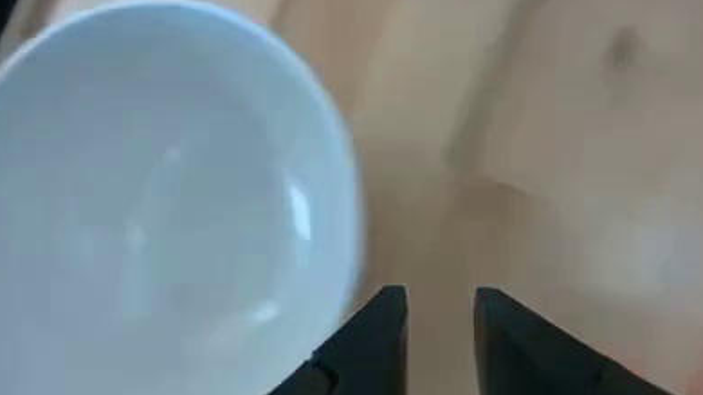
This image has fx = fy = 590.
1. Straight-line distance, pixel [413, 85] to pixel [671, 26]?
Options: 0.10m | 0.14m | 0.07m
0.10m
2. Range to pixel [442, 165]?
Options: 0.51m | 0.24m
0.24m
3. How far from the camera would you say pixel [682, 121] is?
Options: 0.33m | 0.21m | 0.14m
0.21m
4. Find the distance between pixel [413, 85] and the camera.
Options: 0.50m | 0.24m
0.24m
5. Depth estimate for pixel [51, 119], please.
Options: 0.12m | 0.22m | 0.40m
0.22m
